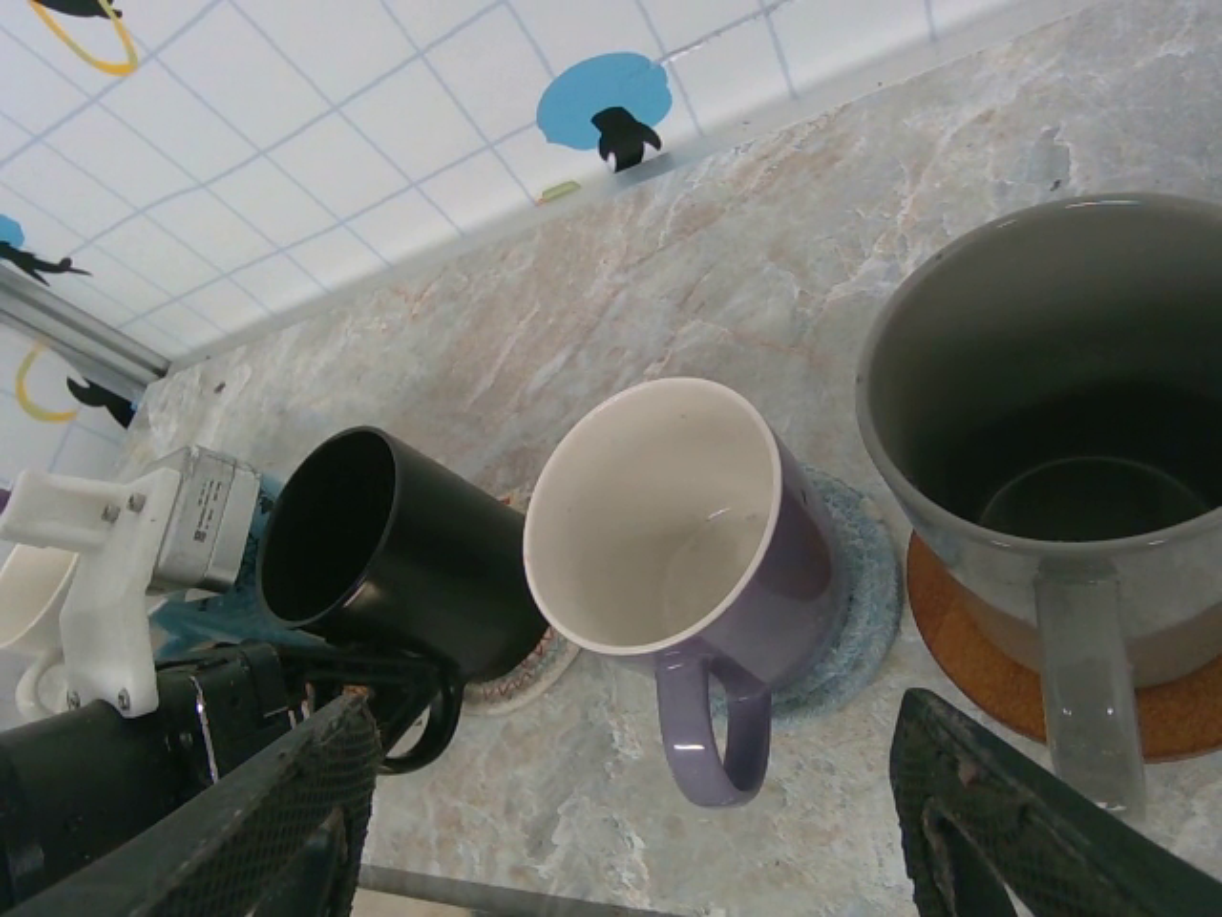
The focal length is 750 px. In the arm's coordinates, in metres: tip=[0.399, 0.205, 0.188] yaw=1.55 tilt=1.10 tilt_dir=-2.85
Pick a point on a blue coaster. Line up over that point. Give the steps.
Blue coaster: pixel (860, 574)
Spot straight below the gripper: (934, 842)
Offset right in the picture ≈ -0.007 m
Offset up in the picture ≈ 0.085 m
Picture right, in the arm's axes = (cos(yaw), sin(yaw)) = (cos(1.55), sin(1.55)) = (0.021, 1.000)
Picture up, in the arm's axes = (-sin(yaw), cos(yaw)) = (-1.000, 0.021)
Move = offset right * picture right + offset up * picture up = -0.007 * (0.021, 1.000) + 0.085 * (-1.000, 0.021) = (-0.085, -0.005) m
New position = tip + move = (0.399, 0.205) + (-0.085, -0.005) = (0.314, 0.200) m
Length of the move = sqrt((-0.085)^2 + (-0.005)^2) = 0.085 m
Lined up already (within 0.02 m)? 0.085 >= 0.02, so no
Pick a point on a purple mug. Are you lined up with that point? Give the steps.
Purple mug: pixel (669, 526)
Spot straight below the gripper: (934, 842)
Offset right in the picture ≈ -0.069 m
Offset up in the picture ≈ 0.111 m
Picture right, in the arm's axes = (cos(yaw), sin(yaw)) = (cos(1.55), sin(1.55)) = (0.021, 1.000)
Picture up, in the arm's axes = (-sin(yaw), cos(yaw)) = (-1.000, 0.021)
Move = offset right * picture right + offset up * picture up = -0.069 * (0.021, 1.000) + 0.111 * (-1.000, 0.021) = (-0.112, -0.067) m
New position = tip + move = (0.399, 0.205) + (-0.112, -0.067) = (0.287, 0.138) m
Length of the move = sqrt((-0.112)^2 + (-0.067)^2) = 0.131 m
Lined up (within 0.02 m)? 0.131 >= 0.02, so no
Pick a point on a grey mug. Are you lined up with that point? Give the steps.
Grey mug: pixel (1070, 421)
Spot straight below the gripper: (934, 842)
Offset right in the picture ≈ 0.068 m
Offset up in the picture ≈ 0.101 m
Picture right, in the arm's axes = (cos(yaw), sin(yaw)) = (cos(1.55), sin(1.55)) = (0.021, 1.000)
Picture up, in the arm's axes = (-sin(yaw), cos(yaw)) = (-1.000, 0.021)
Move = offset right * picture right + offset up * picture up = 0.068 * (0.021, 1.000) + 0.101 * (-1.000, 0.021) = (-0.100, 0.070) m
New position = tip + move = (0.399, 0.205) + (-0.100, 0.070) = (0.299, 0.275) m
Length of the move = sqrt((-0.100)^2 + 0.070^2) = 0.122 m
Lined up (within 0.02 m)? 0.122 >= 0.02, so no
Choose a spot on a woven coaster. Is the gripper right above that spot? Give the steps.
Woven coaster: pixel (526, 669)
Spot straight below the gripper: (934, 842)
Offset right in the picture ≈ -0.153 m
Offset up in the picture ≈ 0.073 m
Picture right, in the arm's axes = (cos(yaw), sin(yaw)) = (cos(1.55), sin(1.55)) = (0.021, 1.000)
Picture up, in the arm's axes = (-sin(yaw), cos(yaw)) = (-1.000, 0.021)
Move = offset right * picture right + offset up * picture up = -0.153 * (0.021, 1.000) + 0.073 * (-1.000, 0.021) = (-0.076, -0.151) m
New position = tip + move = (0.399, 0.205) + (-0.076, -0.151) = (0.323, 0.054) m
Length of the move = sqrt((-0.076)^2 + (-0.151)^2) = 0.169 m
Lined up (within 0.02 m)? 0.169 >= 0.02, so no
